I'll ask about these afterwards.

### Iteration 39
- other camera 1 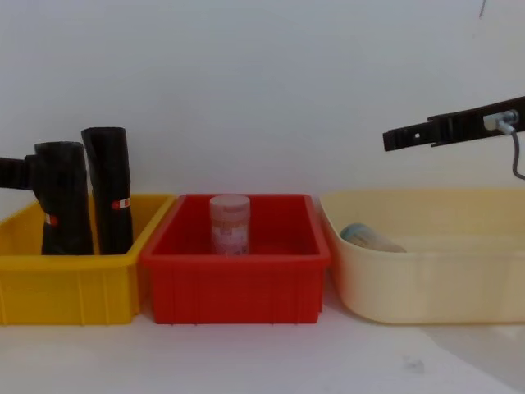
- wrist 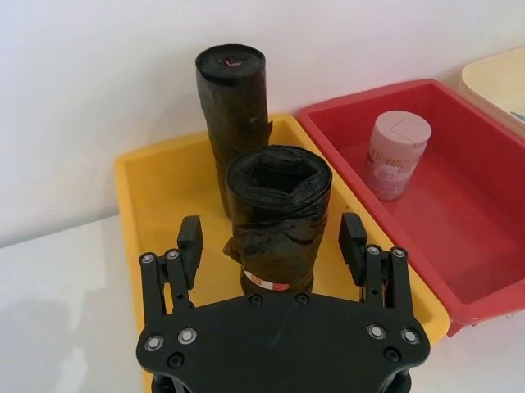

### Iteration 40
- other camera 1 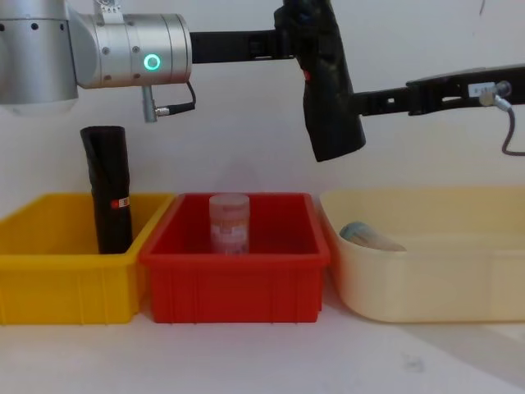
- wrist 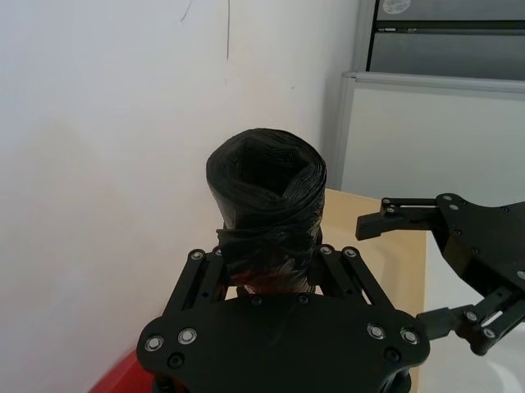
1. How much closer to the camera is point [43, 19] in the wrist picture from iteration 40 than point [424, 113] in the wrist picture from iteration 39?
8.3 inches
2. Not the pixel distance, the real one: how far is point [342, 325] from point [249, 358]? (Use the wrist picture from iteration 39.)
1.3 inches
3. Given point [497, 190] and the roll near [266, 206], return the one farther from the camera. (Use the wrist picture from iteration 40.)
Point [497, 190]
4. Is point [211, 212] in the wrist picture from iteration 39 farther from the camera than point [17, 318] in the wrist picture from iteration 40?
Yes
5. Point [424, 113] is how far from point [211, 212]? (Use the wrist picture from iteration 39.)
11.4 inches
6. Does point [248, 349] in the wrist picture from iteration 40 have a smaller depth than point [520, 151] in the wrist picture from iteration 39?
Yes
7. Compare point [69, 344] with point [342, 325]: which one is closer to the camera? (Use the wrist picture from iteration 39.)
Point [342, 325]
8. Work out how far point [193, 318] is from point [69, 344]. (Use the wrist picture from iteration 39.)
7.8 inches
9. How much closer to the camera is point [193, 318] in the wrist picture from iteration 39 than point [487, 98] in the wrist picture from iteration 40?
23.6 inches
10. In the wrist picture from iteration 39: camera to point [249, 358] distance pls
3.7 inches
